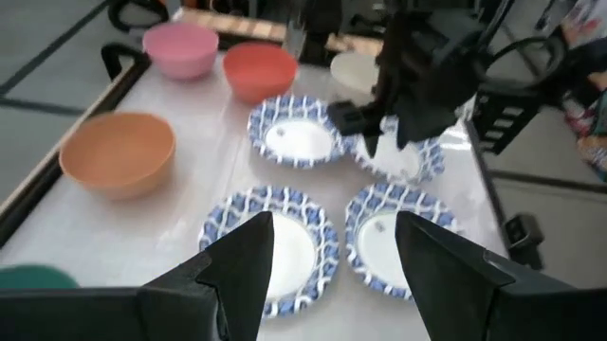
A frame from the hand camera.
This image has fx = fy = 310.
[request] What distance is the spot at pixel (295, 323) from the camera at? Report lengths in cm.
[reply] From the lens, the spot at pixel (295, 323) is about 38.9 centimetres away.
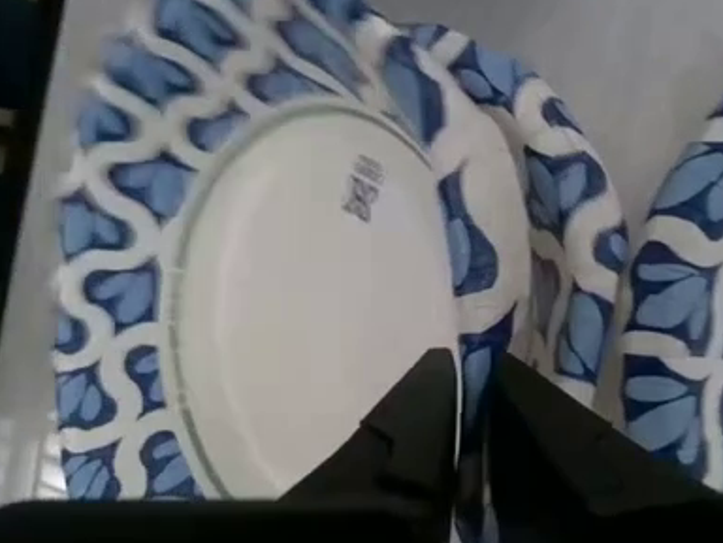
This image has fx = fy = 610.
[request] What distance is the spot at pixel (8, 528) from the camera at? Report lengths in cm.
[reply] From the lens, the spot at pixel (8, 528) is about 3.6 centimetres away.
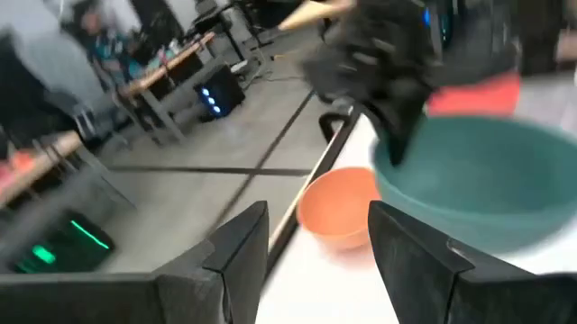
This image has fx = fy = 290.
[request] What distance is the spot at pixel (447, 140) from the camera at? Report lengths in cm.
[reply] From the lens, the spot at pixel (447, 140) is about 26.7 centimetres away.
